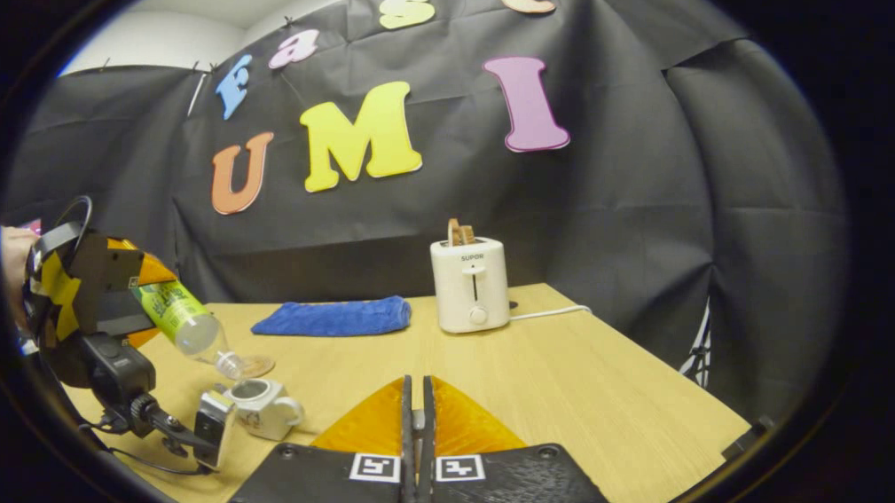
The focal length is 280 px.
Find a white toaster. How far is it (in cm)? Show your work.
Pixel: (468, 266)
Edge pixels: (436, 288), (506, 281)
Size in pixels = √((506 − 436)² + (288 − 281)²) = 70 px
Actual size ≈ 11.9 cm
Depth = focal length × actual size / size in pixels = 280 × 11.9 / 70 = 47.6 cm
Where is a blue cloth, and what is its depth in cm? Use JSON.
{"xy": [362, 317], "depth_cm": 56.7}
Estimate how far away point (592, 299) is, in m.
0.59
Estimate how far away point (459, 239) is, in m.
0.54
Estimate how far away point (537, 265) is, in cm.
65.9
